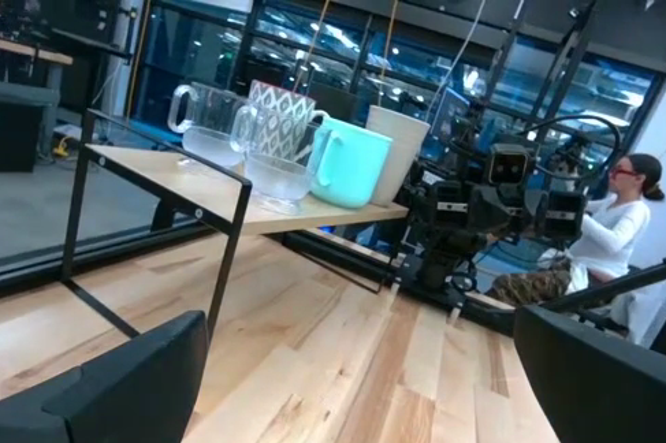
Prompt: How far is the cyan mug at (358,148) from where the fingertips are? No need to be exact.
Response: Around 41 cm to the cyan mug at (358,148).

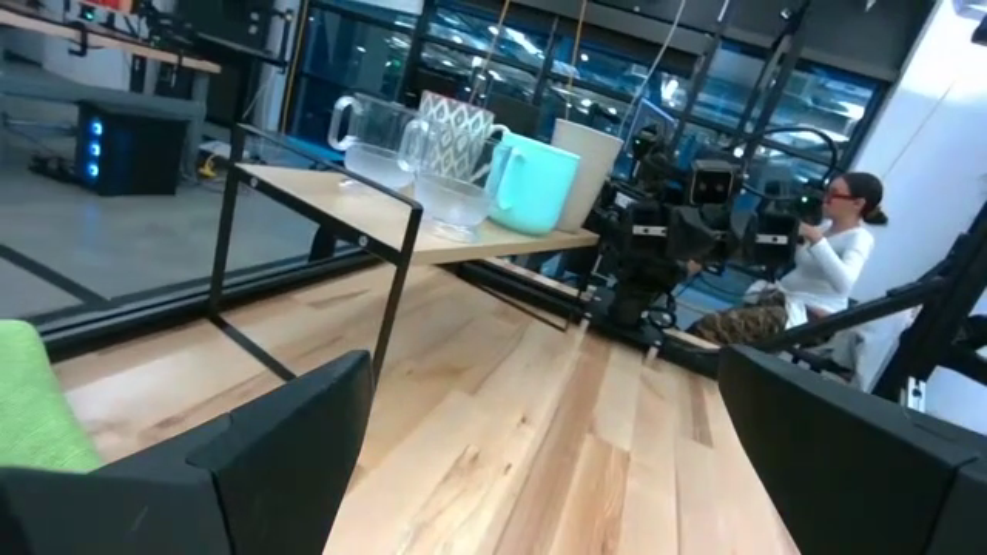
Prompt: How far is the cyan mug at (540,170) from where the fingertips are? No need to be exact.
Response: Around 40 cm to the cyan mug at (540,170).

